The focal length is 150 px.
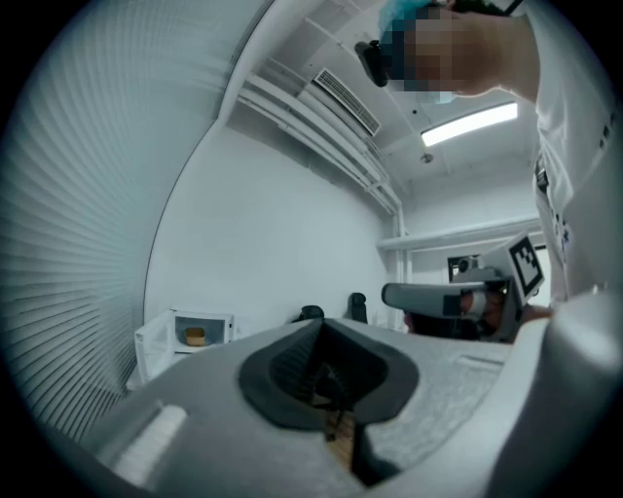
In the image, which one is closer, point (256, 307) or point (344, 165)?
point (256, 307)

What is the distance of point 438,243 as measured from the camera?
228.3 centimetres

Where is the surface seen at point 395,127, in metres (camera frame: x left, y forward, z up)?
(-1.263, 1.796, 1.926)

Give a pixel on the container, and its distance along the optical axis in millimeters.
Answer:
[196,337], 808 millimeters

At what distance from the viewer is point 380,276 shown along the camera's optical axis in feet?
9.79

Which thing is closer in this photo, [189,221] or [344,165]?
[189,221]

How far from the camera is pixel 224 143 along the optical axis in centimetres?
119.7

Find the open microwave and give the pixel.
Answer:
(223, 329)

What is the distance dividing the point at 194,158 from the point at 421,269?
388.8 centimetres

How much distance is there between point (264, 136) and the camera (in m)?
1.51

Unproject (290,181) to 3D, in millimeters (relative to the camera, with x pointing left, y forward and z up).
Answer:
(326, 1721, 827)

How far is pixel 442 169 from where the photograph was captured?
2.27m

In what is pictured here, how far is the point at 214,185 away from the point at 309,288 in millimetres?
1483

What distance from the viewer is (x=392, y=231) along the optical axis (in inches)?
123.17

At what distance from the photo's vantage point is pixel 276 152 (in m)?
1.62

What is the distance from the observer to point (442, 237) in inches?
80.55

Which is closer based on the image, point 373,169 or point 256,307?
point 256,307

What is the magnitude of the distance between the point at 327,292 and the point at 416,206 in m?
2.68

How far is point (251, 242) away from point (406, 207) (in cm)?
322.1
